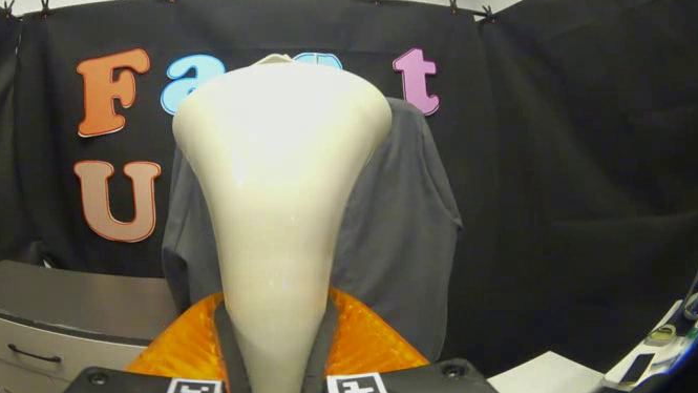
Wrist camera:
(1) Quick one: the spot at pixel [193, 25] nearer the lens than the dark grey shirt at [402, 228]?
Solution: No
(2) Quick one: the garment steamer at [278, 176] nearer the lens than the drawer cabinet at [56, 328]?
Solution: Yes
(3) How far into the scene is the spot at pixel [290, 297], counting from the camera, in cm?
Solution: Around 11.4 centimetres
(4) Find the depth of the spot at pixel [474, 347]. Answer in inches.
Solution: Around 54.4 inches
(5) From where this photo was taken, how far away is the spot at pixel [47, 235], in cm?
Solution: Around 95.0 centimetres
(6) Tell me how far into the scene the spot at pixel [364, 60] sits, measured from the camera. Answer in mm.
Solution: Around 1224 millimetres
